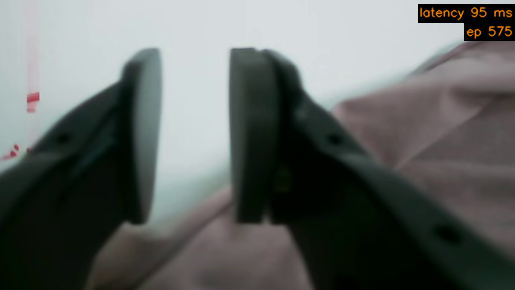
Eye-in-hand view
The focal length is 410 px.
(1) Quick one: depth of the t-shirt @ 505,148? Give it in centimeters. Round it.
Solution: 21 centimetres
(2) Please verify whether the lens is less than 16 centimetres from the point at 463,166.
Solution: no
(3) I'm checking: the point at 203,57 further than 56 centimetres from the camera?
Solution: no
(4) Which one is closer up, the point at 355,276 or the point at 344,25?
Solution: the point at 355,276
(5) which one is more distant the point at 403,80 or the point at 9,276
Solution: the point at 403,80
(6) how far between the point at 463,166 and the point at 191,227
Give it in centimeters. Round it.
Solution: 13 centimetres
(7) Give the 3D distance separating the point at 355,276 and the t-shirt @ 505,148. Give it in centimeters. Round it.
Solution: 16 centimetres
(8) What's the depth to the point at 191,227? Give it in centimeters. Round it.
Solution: 21 centimetres
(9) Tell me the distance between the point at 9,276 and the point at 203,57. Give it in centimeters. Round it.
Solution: 20 centimetres
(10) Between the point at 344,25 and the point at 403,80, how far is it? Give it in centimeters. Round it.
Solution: 5 centimetres
